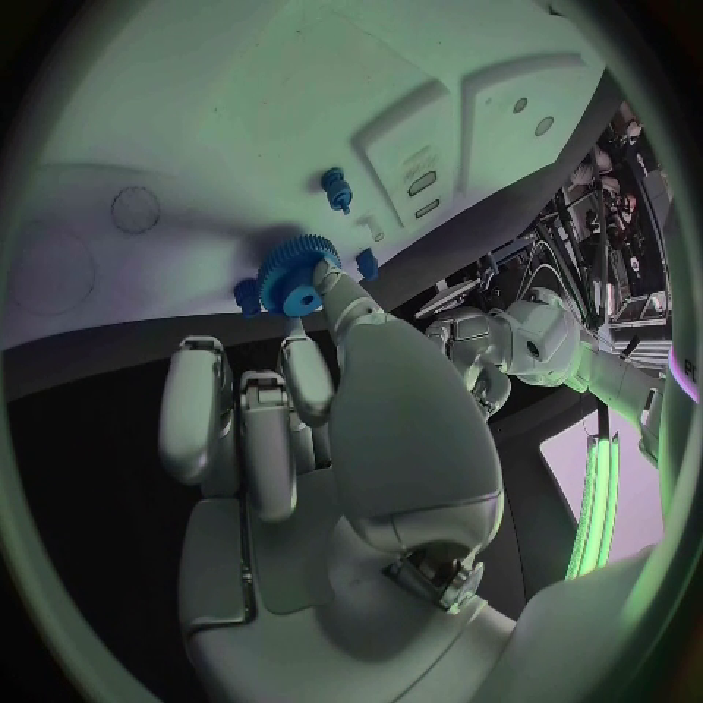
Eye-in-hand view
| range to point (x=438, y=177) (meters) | 0.116 |
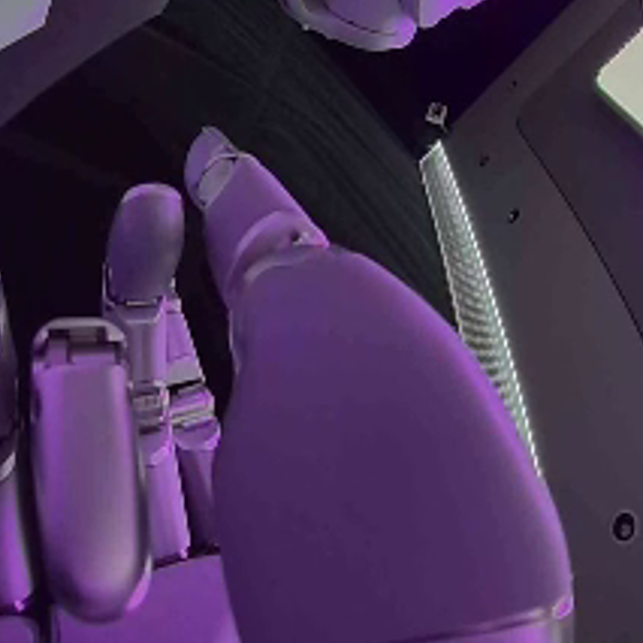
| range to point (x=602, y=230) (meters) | 1.612 |
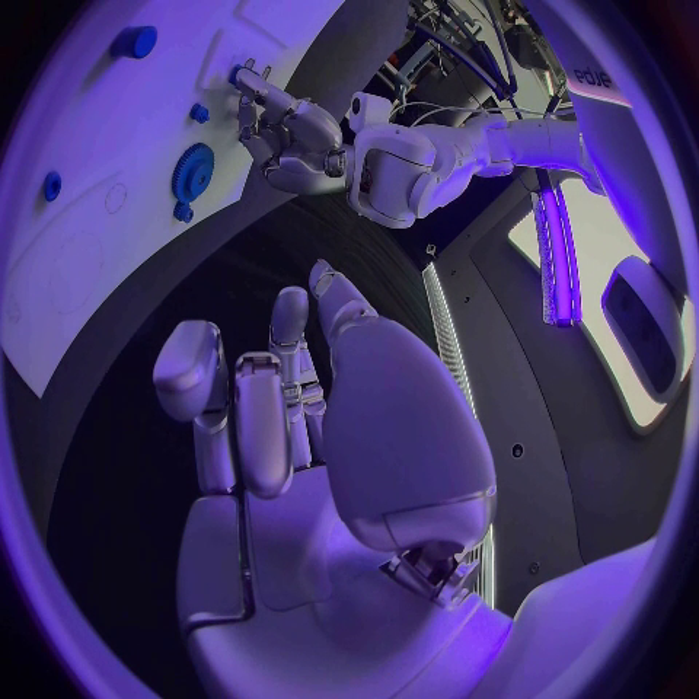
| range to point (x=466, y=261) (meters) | 2.108 |
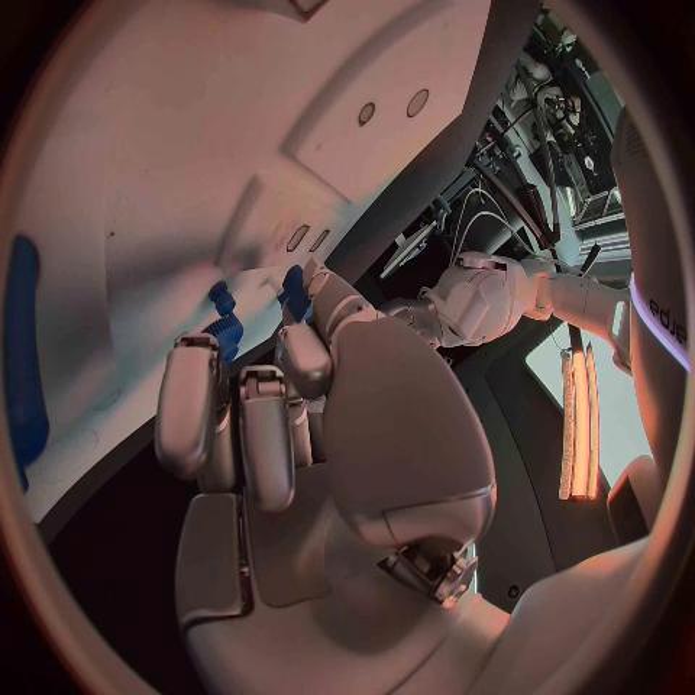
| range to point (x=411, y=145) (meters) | 0.142 |
